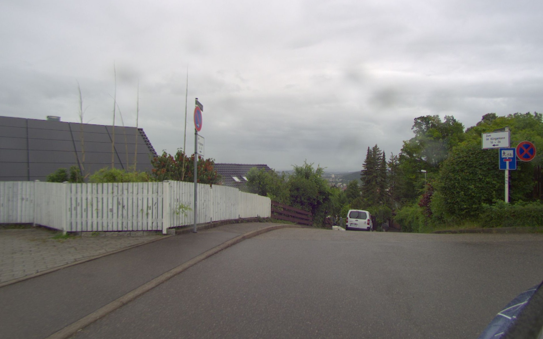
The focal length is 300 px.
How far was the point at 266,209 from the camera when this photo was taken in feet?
44.2

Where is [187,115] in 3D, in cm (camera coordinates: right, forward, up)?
(-196, 700, 121)

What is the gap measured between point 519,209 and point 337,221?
2124cm

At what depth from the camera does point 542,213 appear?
8.21 metres

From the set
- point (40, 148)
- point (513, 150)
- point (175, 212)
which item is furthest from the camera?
point (40, 148)

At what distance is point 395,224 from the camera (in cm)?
6007

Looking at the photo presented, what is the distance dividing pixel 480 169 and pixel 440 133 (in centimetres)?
7074

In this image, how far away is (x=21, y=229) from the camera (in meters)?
7.13

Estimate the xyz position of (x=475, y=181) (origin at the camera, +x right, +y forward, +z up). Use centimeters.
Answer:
(656, 991, -37)

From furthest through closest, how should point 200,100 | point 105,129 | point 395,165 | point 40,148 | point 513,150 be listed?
point 395,165 > point 105,129 > point 40,148 > point 513,150 > point 200,100

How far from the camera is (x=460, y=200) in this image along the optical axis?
34.0ft

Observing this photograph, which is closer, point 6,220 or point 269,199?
point 6,220

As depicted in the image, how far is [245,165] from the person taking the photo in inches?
1174

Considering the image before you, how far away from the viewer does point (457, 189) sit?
406 inches

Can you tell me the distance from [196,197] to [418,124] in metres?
83.0

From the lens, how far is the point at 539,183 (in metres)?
10.5

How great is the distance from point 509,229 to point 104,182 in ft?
34.3

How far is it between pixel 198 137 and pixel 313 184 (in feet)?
43.0

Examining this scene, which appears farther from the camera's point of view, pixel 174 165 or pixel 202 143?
pixel 174 165

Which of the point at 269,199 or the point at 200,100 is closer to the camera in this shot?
the point at 200,100

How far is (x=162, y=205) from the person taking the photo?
20.9 ft

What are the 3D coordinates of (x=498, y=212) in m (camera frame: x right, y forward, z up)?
(6.58, 9.00, -1.19)

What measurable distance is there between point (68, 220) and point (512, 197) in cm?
1231
